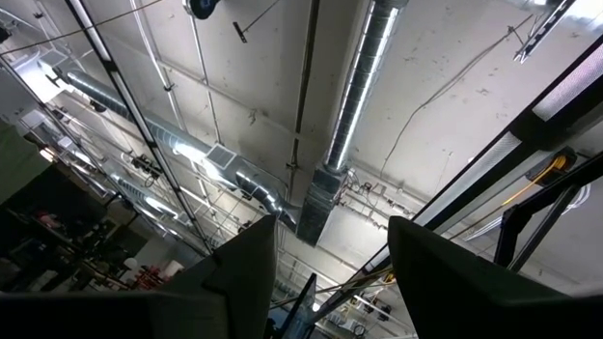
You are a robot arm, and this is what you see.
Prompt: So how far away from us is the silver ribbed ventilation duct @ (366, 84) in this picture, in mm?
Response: 2009mm

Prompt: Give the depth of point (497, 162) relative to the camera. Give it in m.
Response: 1.431m

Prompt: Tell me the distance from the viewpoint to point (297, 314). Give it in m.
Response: 1.062m

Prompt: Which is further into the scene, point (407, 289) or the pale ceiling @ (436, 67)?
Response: the pale ceiling @ (436, 67)

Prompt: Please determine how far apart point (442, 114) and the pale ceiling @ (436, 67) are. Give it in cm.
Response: 37.9cm

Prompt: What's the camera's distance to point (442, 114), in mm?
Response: 2238mm

